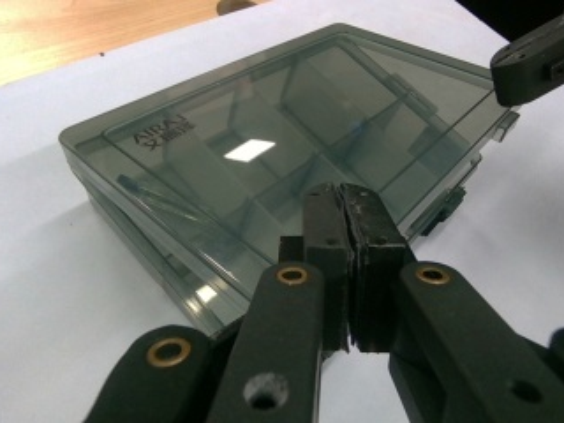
> I'm trying to figure out if the surface at (362, 214) or the surface at (87, 231) is closer to the camera. Which?
surface at (362, 214)
> Please tell me the depth of the surface at (90, 265) as seen from the camera. Answer in cm. No need to be exact. Number only.
19
> If I'm looking through this camera, how far away is the surface at (161, 39), in cm? No need to be exact. Number only.
28
> Tell me how far it is between the surface at (101, 164) and the surface at (90, 265). Answer in cm. No need to be exact. Number only.
5
> Looking at this photo, is the surface at (101, 164) or the surface at (388, 231) farther from where the picture was taken?
surface at (101, 164)
> Is the surface at (136, 363) less than 4 cm away from where the picture was taken?
Nope
> Estimate the real-world distance between the surface at (136, 363) and the surface at (362, 214). Answer in cm. No need to be exact. Number only.
6
